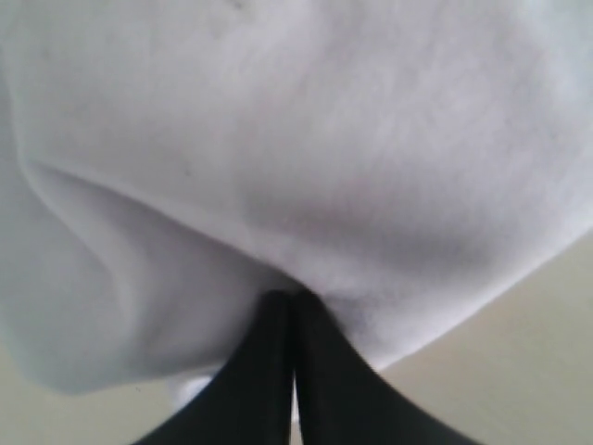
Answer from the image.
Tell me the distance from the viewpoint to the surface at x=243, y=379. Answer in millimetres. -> I'd say 78 mm.
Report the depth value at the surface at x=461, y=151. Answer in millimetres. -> The depth is 106 mm.
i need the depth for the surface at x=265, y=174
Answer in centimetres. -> I'd say 11.4 cm.
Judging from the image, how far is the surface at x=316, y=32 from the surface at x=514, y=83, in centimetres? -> Estimated: 4.6 cm.
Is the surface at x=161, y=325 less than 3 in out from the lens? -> nope
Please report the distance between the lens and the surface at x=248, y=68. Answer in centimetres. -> Roughly 11.0 cm from the viewpoint.
